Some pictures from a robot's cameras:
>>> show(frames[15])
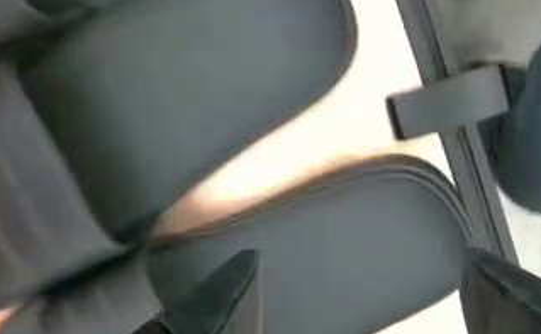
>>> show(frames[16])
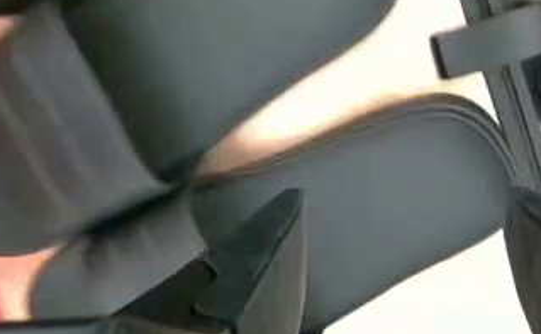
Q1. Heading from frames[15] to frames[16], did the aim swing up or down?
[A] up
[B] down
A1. B

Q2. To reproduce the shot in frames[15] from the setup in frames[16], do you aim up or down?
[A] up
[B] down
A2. A

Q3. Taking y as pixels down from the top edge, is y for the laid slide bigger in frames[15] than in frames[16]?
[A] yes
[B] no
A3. A

